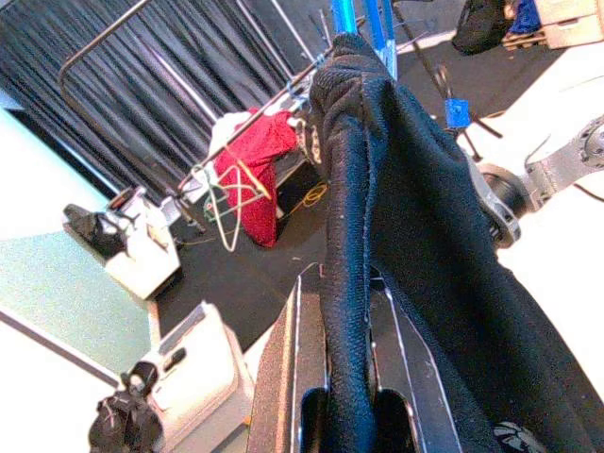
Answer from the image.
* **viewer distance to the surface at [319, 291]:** 77 mm
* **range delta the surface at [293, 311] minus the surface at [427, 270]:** -32 mm
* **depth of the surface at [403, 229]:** 105 mm
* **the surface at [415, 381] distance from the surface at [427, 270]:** 48 mm
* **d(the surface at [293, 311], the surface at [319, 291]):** 7 mm
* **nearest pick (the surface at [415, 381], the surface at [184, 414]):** The surface at [415, 381]
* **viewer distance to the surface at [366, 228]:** 77 mm
